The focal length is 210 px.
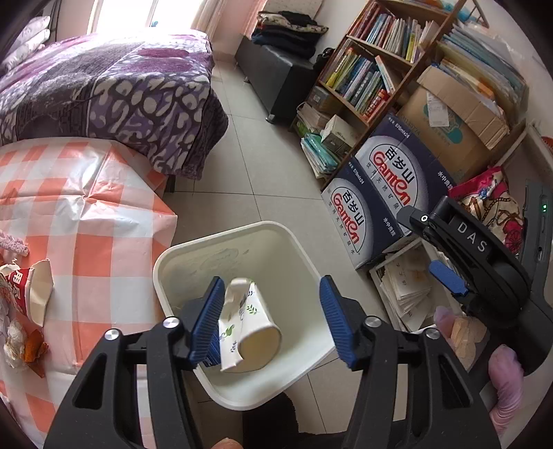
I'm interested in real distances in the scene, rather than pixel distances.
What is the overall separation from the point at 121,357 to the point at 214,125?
0.53 m

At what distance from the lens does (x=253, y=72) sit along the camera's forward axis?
4.080 feet

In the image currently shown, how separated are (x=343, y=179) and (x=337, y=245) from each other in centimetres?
25.7

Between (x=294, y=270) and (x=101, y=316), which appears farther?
(x=294, y=270)

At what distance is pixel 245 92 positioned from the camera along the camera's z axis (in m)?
1.31

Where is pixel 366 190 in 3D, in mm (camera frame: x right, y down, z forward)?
(328, -136, 688)

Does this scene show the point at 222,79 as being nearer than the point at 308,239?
No

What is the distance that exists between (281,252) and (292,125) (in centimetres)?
98.2

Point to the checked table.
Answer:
(103,220)

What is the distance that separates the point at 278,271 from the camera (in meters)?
0.39

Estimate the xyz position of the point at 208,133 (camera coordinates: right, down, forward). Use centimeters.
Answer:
(-16.0, -23.8, 47.4)

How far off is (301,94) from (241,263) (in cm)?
98.3

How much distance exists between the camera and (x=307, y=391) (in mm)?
439

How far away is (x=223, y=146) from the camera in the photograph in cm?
83.9

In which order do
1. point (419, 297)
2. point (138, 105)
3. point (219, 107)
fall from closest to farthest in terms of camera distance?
point (138, 105), point (219, 107), point (419, 297)

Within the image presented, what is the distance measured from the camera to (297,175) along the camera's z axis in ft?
3.02

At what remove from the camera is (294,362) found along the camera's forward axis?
27.5 cm

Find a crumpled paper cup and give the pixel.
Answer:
[247, 328]

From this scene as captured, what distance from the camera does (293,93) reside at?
0.95 meters
